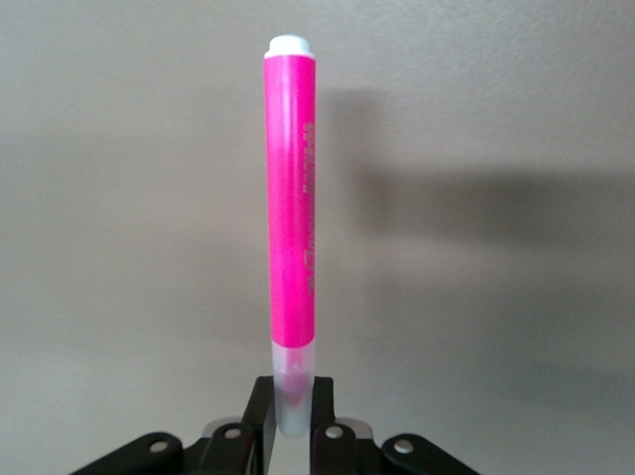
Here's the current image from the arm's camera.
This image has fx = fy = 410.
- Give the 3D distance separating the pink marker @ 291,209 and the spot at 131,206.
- roughly 14.4cm
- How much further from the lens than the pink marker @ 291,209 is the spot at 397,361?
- roughly 9.7cm
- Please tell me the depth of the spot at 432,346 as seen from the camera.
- roughly 20.4cm
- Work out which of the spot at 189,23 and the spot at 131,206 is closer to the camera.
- the spot at 189,23
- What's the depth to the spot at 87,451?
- roughly 31.6cm
